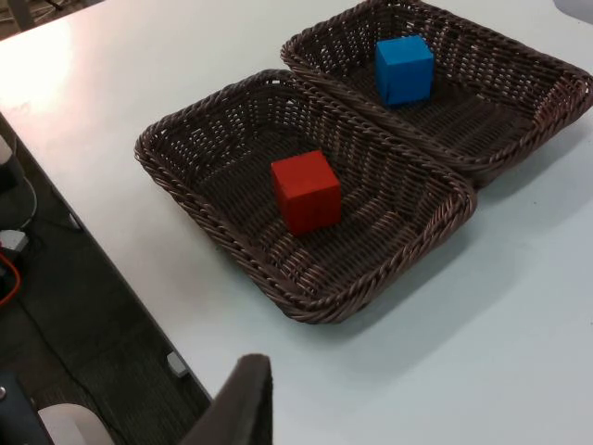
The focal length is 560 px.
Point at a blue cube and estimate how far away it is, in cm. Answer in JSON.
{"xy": [405, 69], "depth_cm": 59.0}
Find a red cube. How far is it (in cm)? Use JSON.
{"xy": [307, 191], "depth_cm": 47.7}
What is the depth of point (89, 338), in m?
1.335
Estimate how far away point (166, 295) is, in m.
0.490
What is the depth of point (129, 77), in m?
0.731
